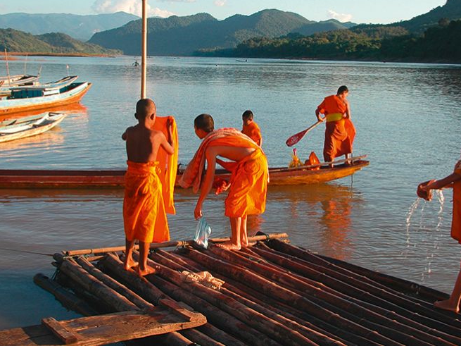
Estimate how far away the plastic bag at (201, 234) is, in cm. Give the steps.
Opposite edges: (205, 218), (198, 245)
Real size ≈ 28.7 cm
Size in the image = sqrt((205 - 198)^2 + (245 - 218)^2) = 28 px
Focal length ≈ 630 px
Distance from the camera = focal length * real size / size in the image = 630 * 28.7 / 28 = 645.8 cm
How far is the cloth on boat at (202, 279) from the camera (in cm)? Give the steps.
Opposite edges: (181, 272), (223, 284)
Real size ≈ 38.8 cm
Size in the image = sqrt((223 - 181)^2 + (284 - 272)^2) = 44 px
Distance from the camera = focal length * real size / size in the image = 630 * 38.8 / 44 = 555.5 cm
